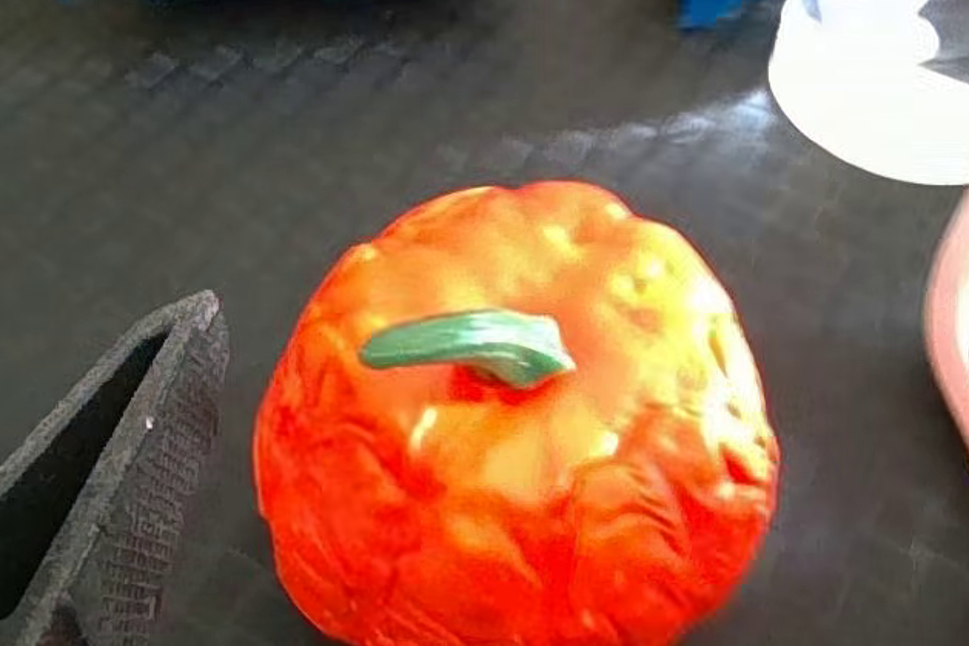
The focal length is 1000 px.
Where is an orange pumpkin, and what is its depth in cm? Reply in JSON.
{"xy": [518, 443], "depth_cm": 12.4}
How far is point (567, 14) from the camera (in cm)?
25.9
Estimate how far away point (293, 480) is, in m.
0.133
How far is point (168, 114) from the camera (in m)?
0.228
